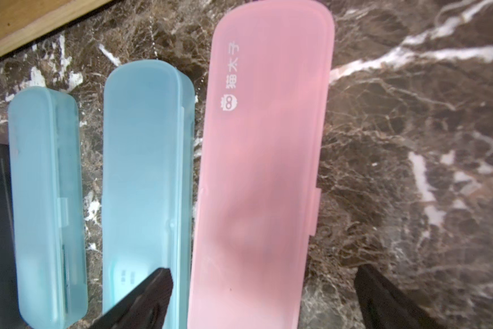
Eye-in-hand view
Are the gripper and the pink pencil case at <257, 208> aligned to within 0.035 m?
yes

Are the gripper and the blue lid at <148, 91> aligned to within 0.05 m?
no

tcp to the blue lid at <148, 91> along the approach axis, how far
0.083 m

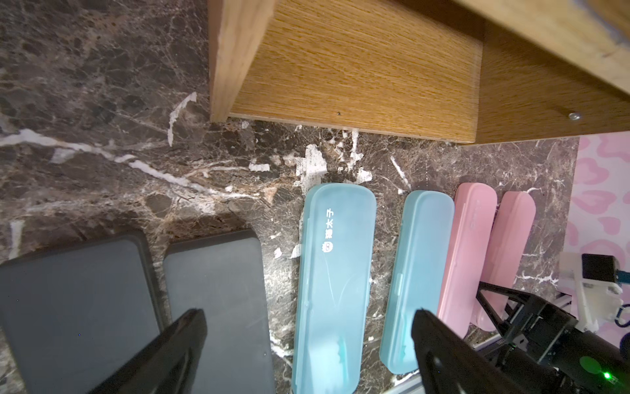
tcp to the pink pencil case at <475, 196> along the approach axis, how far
0.207 m

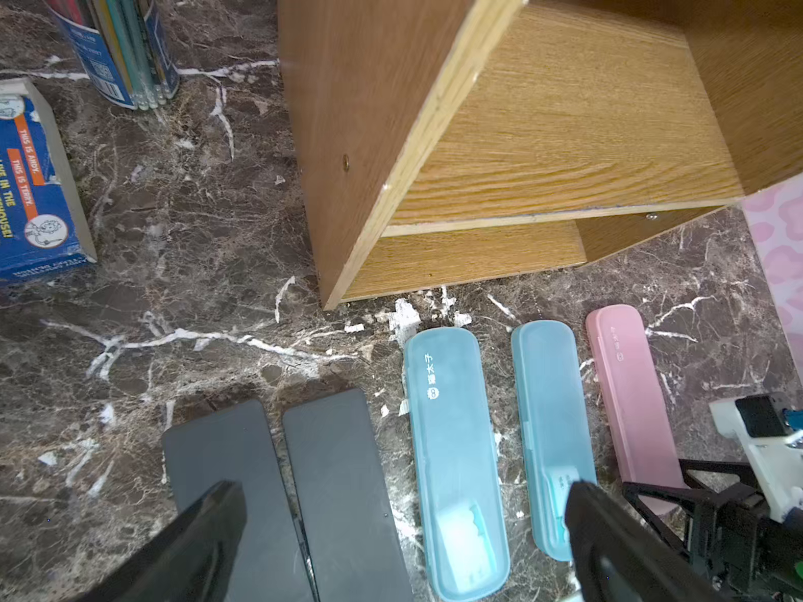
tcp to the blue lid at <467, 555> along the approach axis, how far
0.109 m

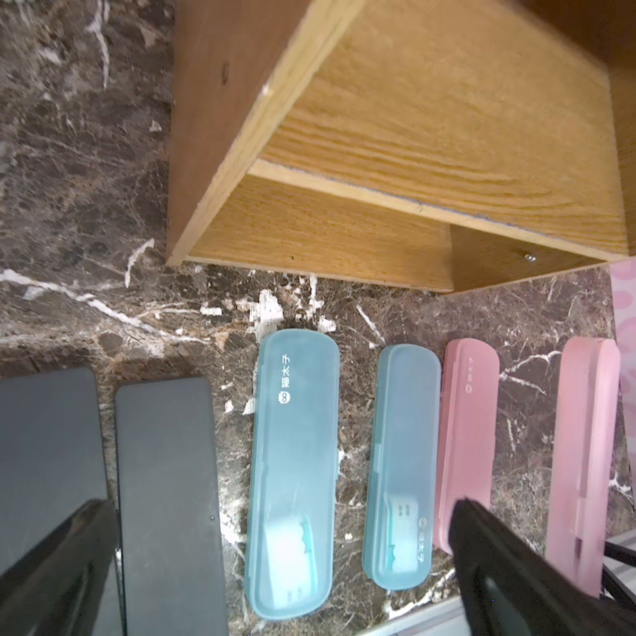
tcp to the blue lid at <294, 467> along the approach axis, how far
0.151 m

